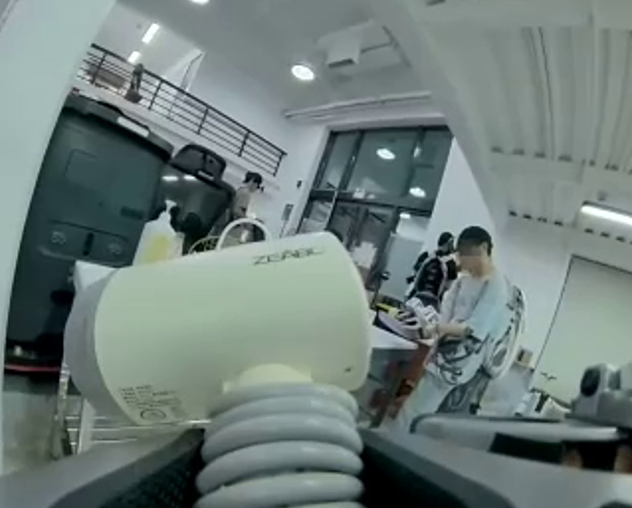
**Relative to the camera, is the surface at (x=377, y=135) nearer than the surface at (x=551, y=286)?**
No

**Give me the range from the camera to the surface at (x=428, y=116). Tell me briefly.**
It's about 5.31 m away.

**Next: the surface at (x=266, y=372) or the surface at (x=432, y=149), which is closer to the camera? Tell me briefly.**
It looks like the surface at (x=266, y=372) is nearer.

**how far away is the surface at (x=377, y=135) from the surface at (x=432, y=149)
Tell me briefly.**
I'd say 1.43 m.

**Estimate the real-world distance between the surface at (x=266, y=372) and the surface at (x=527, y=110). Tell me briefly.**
About 3.11 m.

